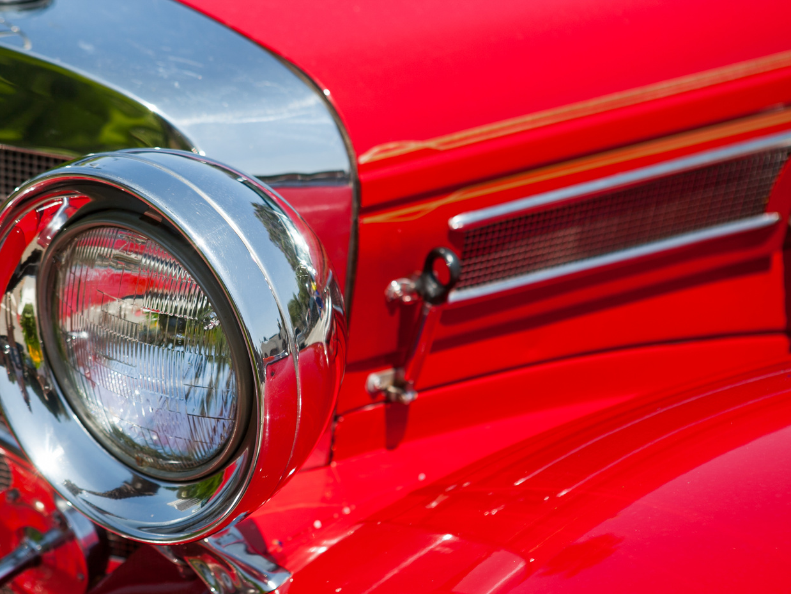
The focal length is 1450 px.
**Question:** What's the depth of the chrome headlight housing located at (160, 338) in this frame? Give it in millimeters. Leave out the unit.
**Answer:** 943

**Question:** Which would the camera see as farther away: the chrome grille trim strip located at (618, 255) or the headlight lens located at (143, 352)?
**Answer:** chrome grille trim strip

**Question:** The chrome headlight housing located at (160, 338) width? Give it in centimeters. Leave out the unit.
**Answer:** 25.0

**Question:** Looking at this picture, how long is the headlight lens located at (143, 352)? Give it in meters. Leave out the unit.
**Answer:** 0.178

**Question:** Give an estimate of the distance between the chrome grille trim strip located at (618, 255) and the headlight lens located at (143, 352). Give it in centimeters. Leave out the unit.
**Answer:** 52.4

